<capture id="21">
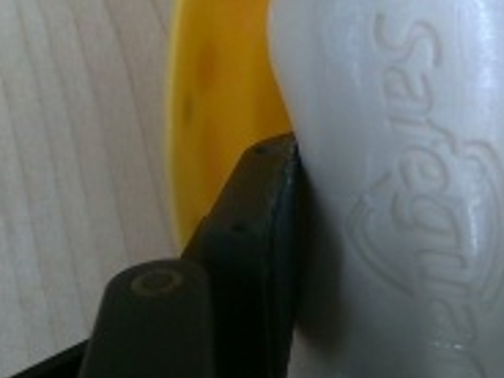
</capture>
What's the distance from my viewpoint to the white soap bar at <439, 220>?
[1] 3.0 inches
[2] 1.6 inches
[1] 3.0 inches
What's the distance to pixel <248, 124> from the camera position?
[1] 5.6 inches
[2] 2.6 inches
[1] 5.6 inches
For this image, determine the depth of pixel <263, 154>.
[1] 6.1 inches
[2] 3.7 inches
[2] 3.7 inches
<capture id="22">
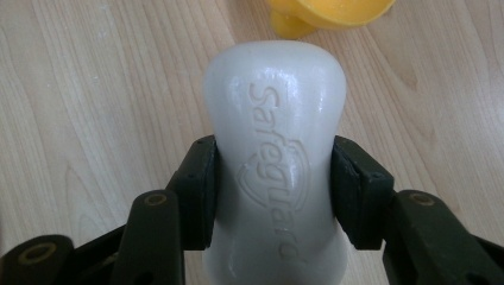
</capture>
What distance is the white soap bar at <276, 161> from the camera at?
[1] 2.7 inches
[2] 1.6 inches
[1] 2.7 inches
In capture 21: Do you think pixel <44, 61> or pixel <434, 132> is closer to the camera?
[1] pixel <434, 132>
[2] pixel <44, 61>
[1] pixel <434, 132>
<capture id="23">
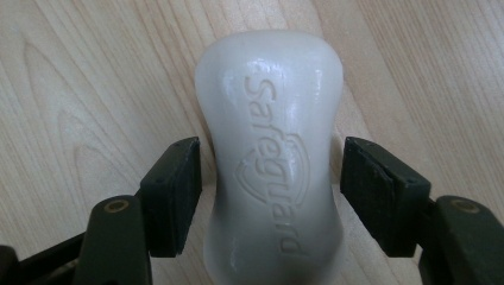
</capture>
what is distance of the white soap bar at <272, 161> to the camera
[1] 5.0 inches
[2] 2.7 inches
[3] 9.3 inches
[2] 2.7 inches
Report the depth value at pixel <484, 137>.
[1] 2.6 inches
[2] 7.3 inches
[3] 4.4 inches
[3] 4.4 inches
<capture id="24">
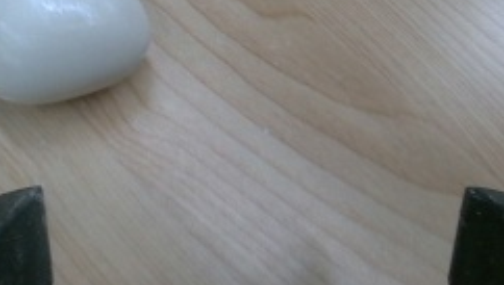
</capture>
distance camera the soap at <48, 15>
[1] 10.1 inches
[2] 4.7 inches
[2] 4.7 inches
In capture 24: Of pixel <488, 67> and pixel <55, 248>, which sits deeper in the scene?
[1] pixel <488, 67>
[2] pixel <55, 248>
[1] pixel <488, 67>
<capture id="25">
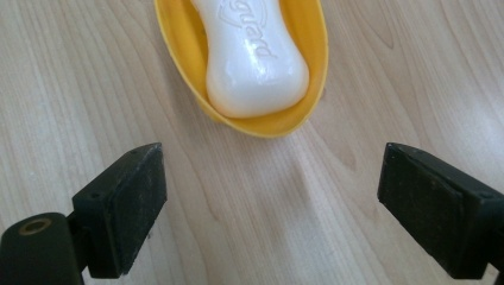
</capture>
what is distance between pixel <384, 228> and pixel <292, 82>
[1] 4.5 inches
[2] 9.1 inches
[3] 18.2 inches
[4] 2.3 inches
[1] 4.5 inches
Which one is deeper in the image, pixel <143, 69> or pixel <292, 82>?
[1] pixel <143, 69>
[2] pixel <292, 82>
[1] pixel <143, 69>
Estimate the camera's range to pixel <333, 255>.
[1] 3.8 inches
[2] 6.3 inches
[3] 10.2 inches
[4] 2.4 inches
[2] 6.3 inches
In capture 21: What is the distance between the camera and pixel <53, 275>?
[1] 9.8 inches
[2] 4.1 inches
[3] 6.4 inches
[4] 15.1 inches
[3] 6.4 inches
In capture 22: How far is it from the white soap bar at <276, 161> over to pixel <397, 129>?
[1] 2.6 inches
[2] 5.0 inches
[2] 5.0 inches
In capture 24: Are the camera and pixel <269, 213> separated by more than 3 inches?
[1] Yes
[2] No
[1] Yes
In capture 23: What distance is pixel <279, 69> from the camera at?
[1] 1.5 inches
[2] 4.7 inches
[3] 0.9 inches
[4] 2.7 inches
[4] 2.7 inches
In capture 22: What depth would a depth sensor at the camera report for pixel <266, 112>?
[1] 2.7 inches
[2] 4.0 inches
[1] 2.7 inches
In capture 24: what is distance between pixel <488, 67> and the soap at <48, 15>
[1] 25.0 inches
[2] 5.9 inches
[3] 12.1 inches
[2] 5.9 inches
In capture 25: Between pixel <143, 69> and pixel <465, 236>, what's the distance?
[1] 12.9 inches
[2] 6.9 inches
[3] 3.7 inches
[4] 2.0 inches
[2] 6.9 inches
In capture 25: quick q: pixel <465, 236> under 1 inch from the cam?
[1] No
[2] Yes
[1] No
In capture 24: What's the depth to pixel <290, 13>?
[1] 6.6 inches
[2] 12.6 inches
[1] 6.6 inches
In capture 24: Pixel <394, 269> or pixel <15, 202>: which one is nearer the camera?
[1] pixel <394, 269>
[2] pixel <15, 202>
[2] pixel <15, 202>
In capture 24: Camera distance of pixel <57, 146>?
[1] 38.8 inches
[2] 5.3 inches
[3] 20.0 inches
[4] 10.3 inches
[2] 5.3 inches
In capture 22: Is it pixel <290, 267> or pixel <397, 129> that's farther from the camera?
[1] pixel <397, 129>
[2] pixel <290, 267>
[1] pixel <397, 129>
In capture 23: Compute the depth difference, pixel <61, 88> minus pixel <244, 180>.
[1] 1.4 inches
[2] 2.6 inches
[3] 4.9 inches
[1] 1.4 inches
